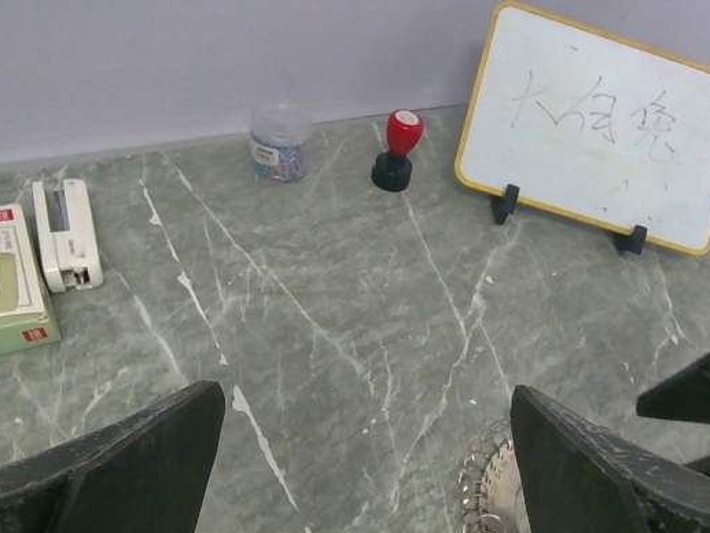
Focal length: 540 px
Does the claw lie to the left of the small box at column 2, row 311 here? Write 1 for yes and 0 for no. 0
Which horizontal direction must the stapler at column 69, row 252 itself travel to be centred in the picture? Right.
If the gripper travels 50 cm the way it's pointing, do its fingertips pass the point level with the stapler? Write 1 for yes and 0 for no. 1
